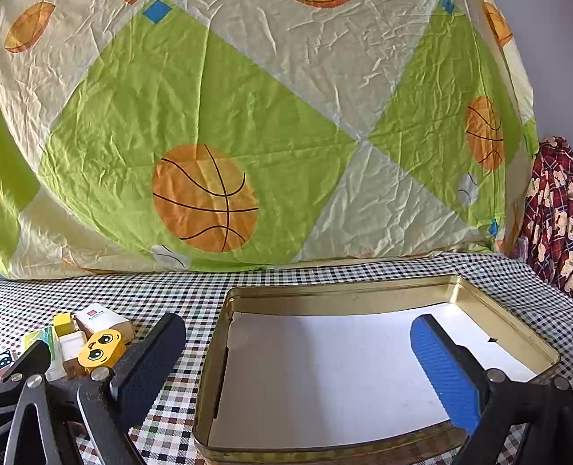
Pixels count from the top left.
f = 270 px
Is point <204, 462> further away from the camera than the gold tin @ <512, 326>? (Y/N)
N
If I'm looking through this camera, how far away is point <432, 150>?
41.9 centimeters
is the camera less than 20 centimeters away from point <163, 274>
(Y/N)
N
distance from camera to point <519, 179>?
50.8 centimeters
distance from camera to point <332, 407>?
17.9 centimeters
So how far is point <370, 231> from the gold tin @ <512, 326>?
27.7 centimeters
